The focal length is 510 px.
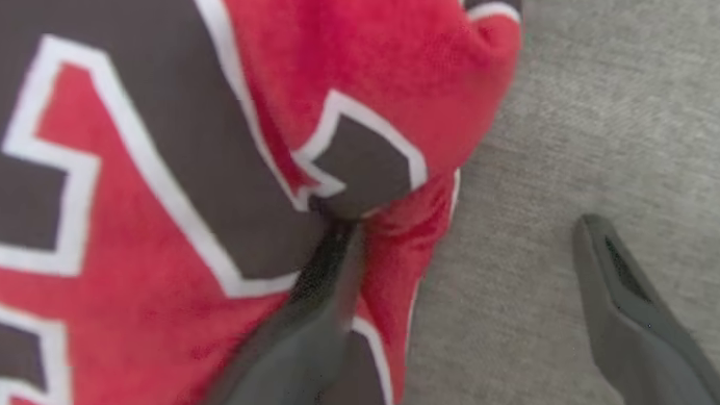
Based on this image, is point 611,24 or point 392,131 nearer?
point 392,131

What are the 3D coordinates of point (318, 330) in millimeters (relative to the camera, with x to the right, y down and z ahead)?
(-6, 19, 81)

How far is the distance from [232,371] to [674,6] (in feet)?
0.328

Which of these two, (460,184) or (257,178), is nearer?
(257,178)

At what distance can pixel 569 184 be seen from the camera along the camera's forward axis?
9.6cm

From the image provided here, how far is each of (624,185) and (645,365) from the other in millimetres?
39

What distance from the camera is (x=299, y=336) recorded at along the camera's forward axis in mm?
78

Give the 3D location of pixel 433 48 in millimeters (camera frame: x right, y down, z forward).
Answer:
(9, -19, 62)

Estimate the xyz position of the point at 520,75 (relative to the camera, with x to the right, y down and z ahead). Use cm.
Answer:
(3.1, -2.5, 9.6)

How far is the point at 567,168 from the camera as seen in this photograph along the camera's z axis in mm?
96

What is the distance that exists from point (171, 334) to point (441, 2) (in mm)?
54

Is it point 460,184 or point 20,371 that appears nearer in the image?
point 20,371

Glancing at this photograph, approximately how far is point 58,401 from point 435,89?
0.062 metres

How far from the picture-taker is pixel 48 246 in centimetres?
6.5

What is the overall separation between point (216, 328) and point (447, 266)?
0.046 m

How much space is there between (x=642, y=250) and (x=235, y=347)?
0.243 feet

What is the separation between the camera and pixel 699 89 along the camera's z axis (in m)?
0.090

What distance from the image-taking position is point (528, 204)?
0.098 metres

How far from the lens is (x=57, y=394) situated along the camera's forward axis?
0.074 meters

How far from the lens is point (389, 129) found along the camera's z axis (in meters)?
0.066

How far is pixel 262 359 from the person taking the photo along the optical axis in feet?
0.246
